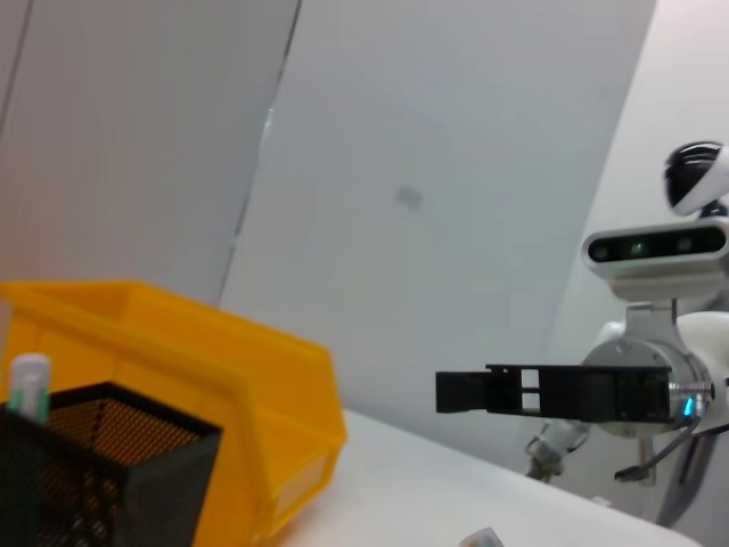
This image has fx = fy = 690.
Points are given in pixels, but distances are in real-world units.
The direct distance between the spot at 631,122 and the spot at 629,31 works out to 172.3 cm.
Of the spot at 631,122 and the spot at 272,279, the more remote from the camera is the spot at 631,122.
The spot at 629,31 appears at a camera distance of 78.1 cm.
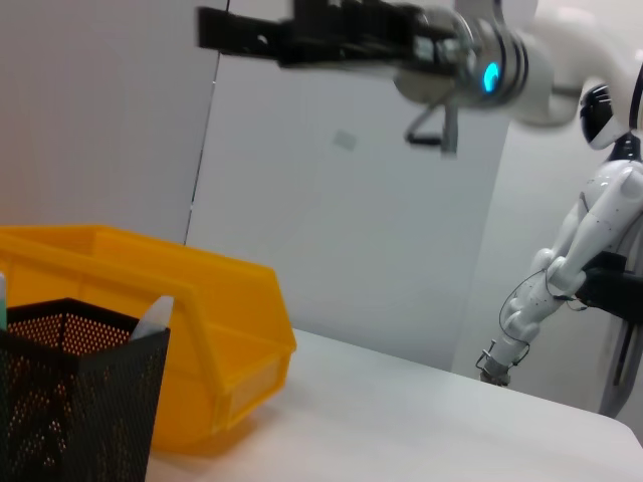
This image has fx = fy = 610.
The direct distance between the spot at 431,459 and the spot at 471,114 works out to 46.1 cm.
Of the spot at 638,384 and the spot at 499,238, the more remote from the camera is the spot at 499,238.
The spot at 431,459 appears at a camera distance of 50.6 cm.
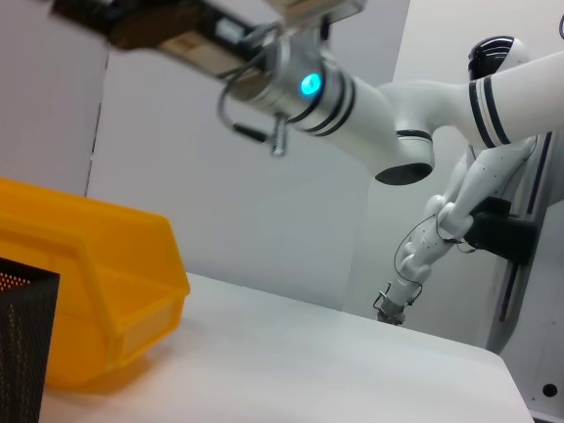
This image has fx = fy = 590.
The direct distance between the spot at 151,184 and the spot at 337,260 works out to 29.3 cm.
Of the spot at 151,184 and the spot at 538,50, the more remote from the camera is the spot at 538,50.
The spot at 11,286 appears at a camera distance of 35.5 cm.
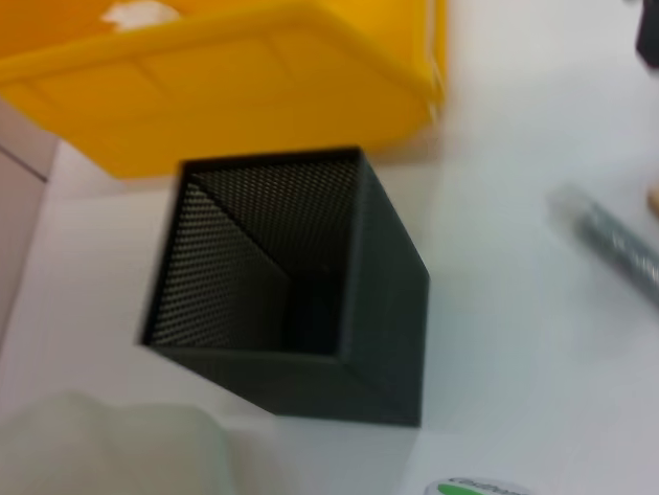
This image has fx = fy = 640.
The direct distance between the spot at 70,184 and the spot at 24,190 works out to 2.7 cm.
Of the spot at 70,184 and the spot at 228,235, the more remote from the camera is the spot at 70,184.
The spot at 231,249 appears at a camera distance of 26.7 cm.
